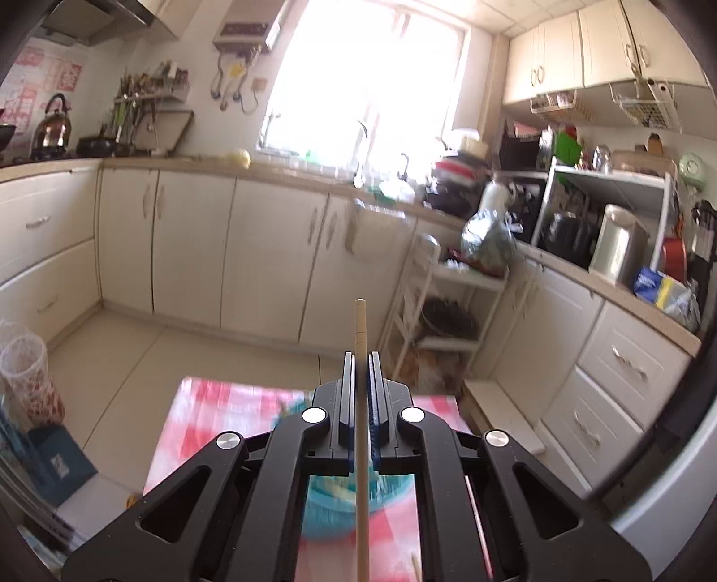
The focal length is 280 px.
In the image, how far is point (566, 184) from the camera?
3.286 feet

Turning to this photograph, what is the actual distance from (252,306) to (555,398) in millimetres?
1224

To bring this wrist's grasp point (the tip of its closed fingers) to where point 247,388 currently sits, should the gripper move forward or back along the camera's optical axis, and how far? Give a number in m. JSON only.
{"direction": "forward", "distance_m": 0.302}

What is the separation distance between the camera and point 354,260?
1122mm

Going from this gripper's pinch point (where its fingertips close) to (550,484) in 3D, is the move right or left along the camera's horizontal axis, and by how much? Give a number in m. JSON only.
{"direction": "right", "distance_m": 0.050}

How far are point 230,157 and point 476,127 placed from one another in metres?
1.503

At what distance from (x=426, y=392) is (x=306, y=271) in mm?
714

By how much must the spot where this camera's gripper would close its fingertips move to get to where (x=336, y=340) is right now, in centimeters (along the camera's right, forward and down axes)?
(-9.6, 113.3, 19.4)

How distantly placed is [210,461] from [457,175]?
145.8 centimetres

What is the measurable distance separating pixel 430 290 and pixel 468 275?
257 mm

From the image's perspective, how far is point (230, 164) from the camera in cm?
90.9

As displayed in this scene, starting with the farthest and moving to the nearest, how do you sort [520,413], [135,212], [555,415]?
[135,212] > [520,413] > [555,415]

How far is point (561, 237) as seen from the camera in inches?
36.23

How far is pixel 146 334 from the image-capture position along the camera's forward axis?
1.016 metres

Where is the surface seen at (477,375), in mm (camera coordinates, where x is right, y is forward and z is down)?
(525, 1087, 369)

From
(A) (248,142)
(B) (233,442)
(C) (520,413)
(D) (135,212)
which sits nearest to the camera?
(B) (233,442)

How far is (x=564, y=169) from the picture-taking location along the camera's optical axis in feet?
2.927

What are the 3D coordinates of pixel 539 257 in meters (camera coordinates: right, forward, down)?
(0.670, 0.850, -0.123)

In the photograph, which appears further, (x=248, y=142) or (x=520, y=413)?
(x=248, y=142)

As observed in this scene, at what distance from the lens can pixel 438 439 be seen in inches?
2.70

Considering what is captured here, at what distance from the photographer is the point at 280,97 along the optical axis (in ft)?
4.199

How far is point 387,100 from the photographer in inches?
55.87

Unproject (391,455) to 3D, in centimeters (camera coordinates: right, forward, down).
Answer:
(1.0, 6.8, 4.7)

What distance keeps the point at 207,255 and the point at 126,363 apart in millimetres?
597

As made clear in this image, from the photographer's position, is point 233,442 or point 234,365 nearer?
point 233,442

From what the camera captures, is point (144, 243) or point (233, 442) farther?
point (144, 243)

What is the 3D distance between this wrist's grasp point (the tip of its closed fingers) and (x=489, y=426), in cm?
83.0
